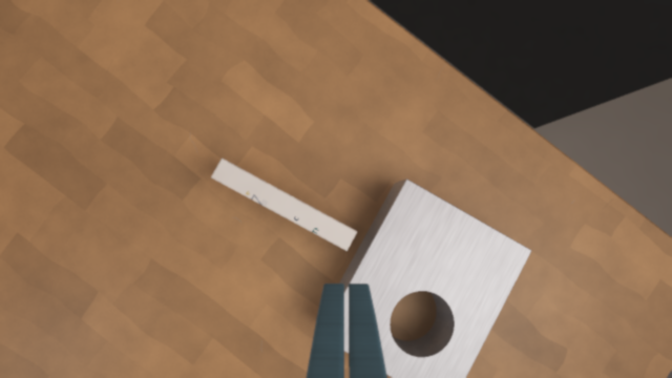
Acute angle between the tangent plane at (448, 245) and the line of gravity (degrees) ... 90
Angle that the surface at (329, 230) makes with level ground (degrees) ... 0
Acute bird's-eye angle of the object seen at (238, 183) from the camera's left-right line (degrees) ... 28
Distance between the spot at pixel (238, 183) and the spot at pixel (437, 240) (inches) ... 6
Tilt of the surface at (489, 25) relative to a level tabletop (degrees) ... 90
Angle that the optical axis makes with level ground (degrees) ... 85
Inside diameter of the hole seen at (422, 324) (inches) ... 2
